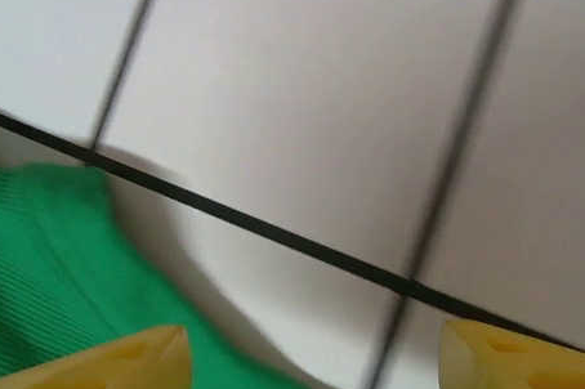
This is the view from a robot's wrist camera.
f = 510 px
Only counting the approach direction, the green cloth @ <16, 273> is forward of the fingertip plane by fifty-one millimetres.
To grasp the green cloth @ <16, 273>, the jaws have to slide left.
